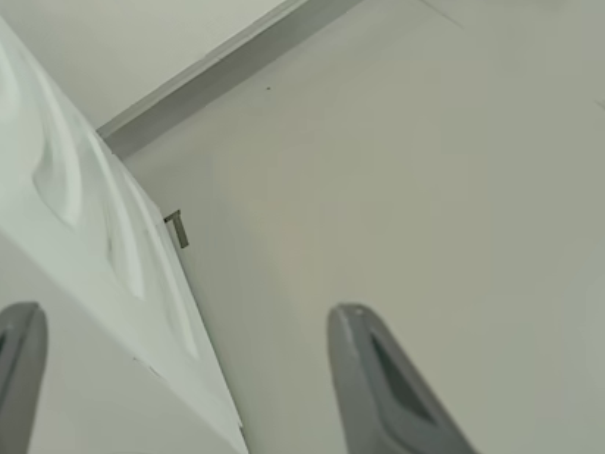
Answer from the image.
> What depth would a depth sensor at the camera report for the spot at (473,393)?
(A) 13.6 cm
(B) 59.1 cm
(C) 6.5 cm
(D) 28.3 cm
B
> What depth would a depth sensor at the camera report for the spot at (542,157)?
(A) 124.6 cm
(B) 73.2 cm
B
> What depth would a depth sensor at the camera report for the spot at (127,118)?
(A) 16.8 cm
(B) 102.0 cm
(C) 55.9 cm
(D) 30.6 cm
B
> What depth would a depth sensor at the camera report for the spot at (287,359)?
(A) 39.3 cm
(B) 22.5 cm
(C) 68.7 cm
C
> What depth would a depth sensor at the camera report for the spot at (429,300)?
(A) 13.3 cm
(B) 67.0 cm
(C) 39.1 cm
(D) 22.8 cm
B
